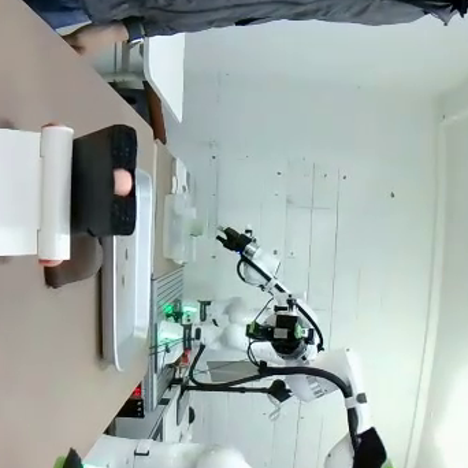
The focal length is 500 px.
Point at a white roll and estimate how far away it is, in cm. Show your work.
Location: (56, 144)
Opposite edges: (53, 259), (57, 126)
Size in the image = sqrt((57 - 53)**2 + (259 - 126)**2) = 133 px
Actual size ~ 10.7 cm
Depth = focal length * actual size / size in the image = 500 * 10.7 / 133 = 40.2 cm
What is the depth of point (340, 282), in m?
3.744
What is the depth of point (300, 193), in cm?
370.7
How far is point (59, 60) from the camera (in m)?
0.556
